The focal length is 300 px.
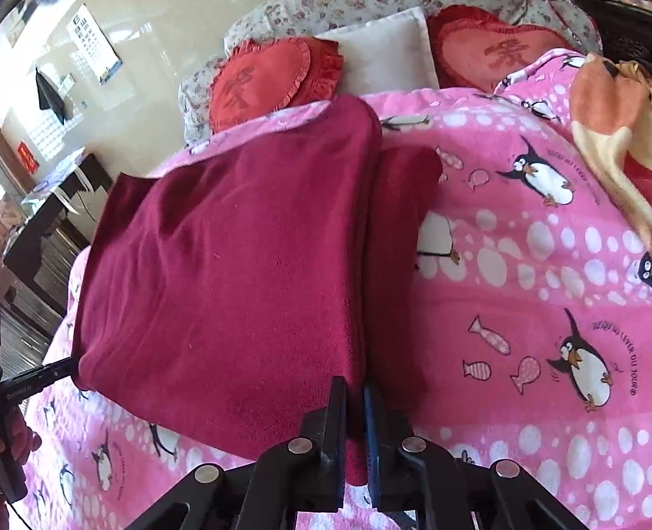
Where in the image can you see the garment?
(400, 256)

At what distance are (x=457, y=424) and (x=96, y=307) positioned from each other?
1.180 ft

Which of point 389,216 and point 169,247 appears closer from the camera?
point 389,216

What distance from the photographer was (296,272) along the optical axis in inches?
6.11

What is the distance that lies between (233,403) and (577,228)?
234 millimetres

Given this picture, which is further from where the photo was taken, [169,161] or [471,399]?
[169,161]

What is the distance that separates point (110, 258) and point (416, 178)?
0.329m

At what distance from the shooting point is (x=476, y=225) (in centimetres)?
16.7

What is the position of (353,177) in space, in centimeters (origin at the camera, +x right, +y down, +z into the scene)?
(1.4, -4.8, 16.0)

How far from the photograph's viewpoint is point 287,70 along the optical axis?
55.6 centimetres

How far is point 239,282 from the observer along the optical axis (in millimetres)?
179

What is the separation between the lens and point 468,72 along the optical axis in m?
0.539

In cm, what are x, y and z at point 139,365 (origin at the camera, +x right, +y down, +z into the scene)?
(-14.5, 7.0, 19.0)

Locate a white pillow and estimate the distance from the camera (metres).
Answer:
[385, 56], 0.553 metres

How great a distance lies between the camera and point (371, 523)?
0.332ft

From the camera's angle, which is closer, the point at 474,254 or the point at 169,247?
the point at 474,254

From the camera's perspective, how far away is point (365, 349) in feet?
0.407

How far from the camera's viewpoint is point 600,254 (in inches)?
5.20
